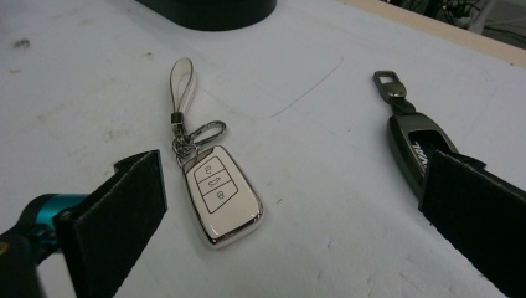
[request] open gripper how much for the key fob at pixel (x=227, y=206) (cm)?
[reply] 3.7 centimeters
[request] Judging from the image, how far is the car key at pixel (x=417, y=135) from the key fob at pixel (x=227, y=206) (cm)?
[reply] 14.8 centimeters
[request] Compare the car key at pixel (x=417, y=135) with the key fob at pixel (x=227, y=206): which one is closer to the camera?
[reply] the key fob
